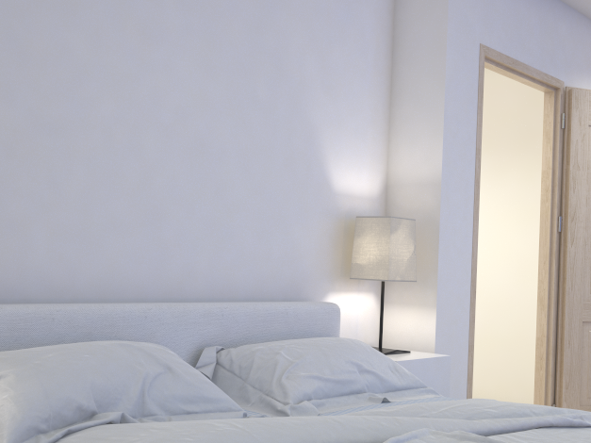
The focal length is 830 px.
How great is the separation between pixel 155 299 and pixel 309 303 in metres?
0.65

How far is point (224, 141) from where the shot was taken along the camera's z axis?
3155 mm

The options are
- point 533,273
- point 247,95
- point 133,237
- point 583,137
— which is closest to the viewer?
point 133,237

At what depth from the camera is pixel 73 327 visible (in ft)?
8.13

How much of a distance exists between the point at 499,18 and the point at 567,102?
2.68 ft

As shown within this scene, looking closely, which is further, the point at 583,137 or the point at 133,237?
the point at 583,137

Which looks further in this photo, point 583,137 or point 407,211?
point 583,137

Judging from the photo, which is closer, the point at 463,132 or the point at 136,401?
the point at 136,401

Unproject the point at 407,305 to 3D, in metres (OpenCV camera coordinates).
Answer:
(0.51, 0.39, 3.79)

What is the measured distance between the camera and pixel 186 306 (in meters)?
2.81

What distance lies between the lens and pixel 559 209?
4.61 metres

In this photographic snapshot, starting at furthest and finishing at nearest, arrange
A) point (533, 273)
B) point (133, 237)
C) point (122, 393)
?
point (533, 273), point (133, 237), point (122, 393)

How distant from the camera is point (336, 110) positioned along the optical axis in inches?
143

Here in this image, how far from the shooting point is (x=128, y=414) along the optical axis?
2179 mm

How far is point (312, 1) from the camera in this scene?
3522 millimetres

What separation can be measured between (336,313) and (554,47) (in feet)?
7.21

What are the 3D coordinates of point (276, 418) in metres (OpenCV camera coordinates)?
(-0.05, 0.50, 2.12)

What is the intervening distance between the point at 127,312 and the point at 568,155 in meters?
2.93

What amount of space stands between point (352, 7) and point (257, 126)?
839 mm

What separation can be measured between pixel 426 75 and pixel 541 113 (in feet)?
7.08

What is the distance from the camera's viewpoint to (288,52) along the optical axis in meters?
3.41

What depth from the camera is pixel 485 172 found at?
233 inches

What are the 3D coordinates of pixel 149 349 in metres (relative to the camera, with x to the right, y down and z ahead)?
(-0.41, 0.36, 2.39)
